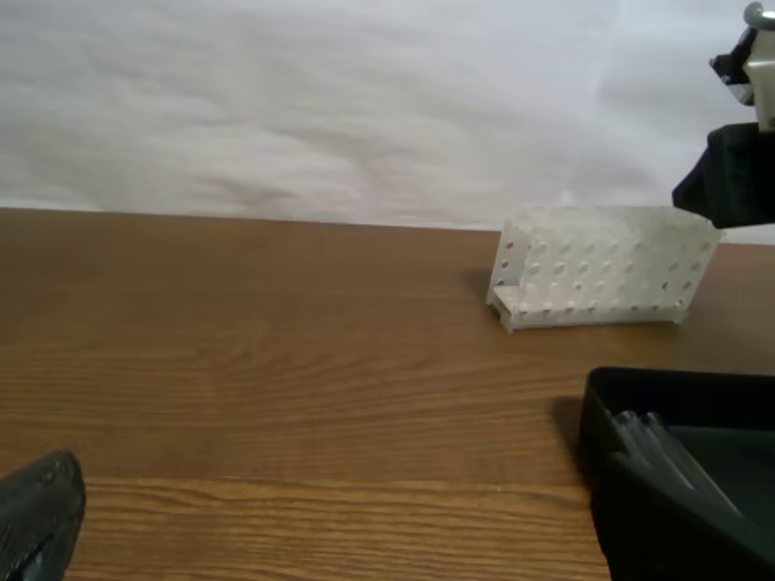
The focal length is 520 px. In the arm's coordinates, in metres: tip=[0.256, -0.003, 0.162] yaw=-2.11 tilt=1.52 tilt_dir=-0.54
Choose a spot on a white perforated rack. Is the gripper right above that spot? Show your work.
White perforated rack: at (604, 268)
Spot straight below the gripper: below the image
Error right in the image ≈ 0.226 m
Error up in the image ≈ 0.336 m
Image right, in the arm's axes = (cos(yaw), sin(yaw)) = (cos(-2.11), sin(-2.11)) = (-0.513, -0.858)
Image up, in the arm's axes = (-sin(yaw), cos(yaw)) = (0.858, -0.513)
Move = error right × image right + error up × image up = 0.226 × (-0.513, -0.858) + 0.336 × (0.858, -0.513) = (0.172, -0.366) m
Target = tip + move = (0.256, -0.003) + (0.172, -0.366) = (0.428, -0.369) m
Length of the move = √(0.172² + (-0.366)²) = 0.404 m
Lined up (within 0.02 m)? 0.404 ≥ 0.02, so no
